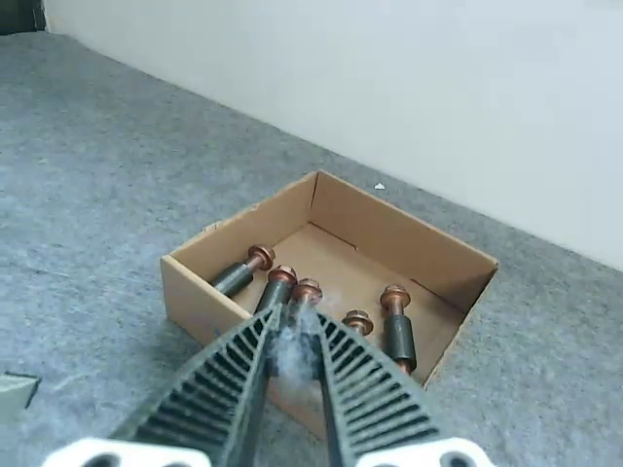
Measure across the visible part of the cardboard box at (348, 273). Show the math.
True span: about 20.0 cm
Edge pixels: (185, 243), (478, 297)
Span in the image = sqrt((478 - 185)^2 + (297 - 243)^2) = 298 px
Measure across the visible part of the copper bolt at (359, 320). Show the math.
True span: about 1.8 cm
Edge pixels: (348, 313), (371, 329)
Span in the image = sqrt((371 - 348)^2 + (329 - 313)^2) = 28 px
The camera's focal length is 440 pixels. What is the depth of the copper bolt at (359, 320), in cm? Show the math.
Depth = focal length * true span / span in the image = 440 * 1.8 / 28 = 28.3 cm
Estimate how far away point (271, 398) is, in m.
0.24
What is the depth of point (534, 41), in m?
0.35
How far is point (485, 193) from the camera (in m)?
0.43
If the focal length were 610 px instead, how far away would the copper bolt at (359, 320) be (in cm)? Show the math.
Depth = focal length * true span / span in the image = 610 * 1.8 / 28 = 39.2 cm
